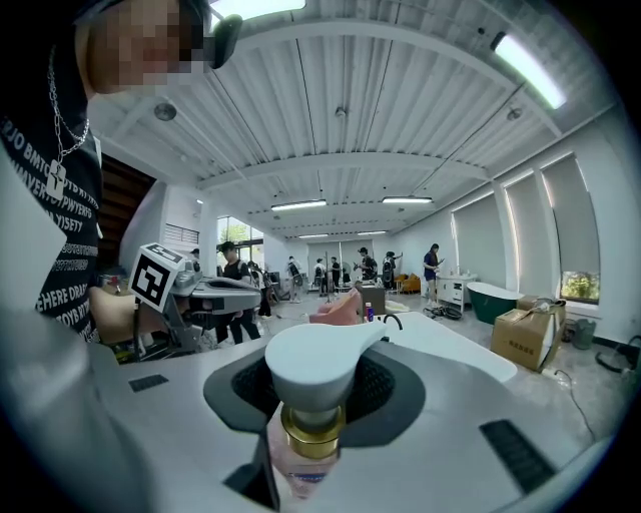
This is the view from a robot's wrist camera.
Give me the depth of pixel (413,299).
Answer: 4.444 metres
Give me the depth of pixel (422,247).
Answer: 4.996 metres
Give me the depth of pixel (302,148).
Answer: 1.883 metres
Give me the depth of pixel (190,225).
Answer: 7.200 metres
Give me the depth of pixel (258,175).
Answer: 2.118 metres
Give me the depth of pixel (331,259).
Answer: 6.320 metres
